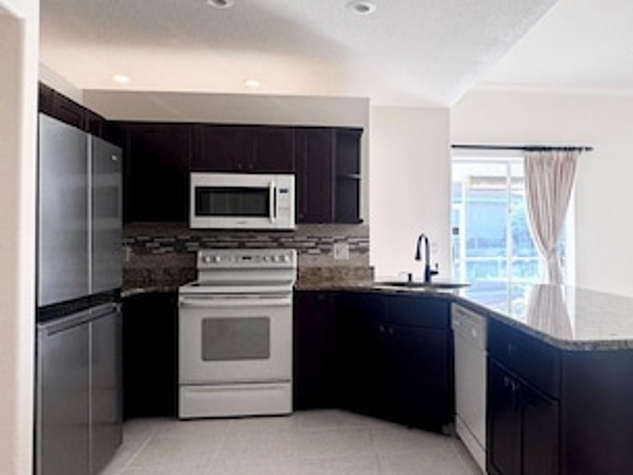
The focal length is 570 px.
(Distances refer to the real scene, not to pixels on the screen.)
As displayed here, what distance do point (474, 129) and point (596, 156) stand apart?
1598mm

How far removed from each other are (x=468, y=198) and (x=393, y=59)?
3264mm

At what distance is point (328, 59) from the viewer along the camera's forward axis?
13.7ft

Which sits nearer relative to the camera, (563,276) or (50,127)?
(50,127)

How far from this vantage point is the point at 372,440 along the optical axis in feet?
11.1

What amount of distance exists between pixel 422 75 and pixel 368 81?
0.52 meters

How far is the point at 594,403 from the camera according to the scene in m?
1.74

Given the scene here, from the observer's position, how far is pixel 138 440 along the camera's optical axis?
357 centimetres

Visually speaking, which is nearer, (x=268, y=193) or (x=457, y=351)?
(x=457, y=351)

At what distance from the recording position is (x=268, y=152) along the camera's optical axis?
4.31 metres

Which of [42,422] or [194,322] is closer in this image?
[42,422]

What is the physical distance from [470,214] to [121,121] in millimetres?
4206

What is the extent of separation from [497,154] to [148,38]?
4.32 meters

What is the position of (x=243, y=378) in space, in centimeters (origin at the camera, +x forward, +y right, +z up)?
(392, -45, -94)

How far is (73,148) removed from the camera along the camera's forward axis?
8.86ft

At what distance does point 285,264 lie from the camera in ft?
13.6

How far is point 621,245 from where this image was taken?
6654 millimetres

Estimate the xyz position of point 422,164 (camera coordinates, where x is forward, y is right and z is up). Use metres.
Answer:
(5.76, 1.14, 0.76)

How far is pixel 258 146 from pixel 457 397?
90.3 inches

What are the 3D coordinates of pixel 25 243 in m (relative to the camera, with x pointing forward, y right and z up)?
(2.27, -1.05, -0.02)

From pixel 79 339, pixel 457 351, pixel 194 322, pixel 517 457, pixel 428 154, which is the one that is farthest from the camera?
pixel 428 154

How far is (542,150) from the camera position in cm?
659

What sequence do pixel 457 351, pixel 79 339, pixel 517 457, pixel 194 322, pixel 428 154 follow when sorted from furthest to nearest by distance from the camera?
pixel 428 154, pixel 194 322, pixel 457 351, pixel 79 339, pixel 517 457
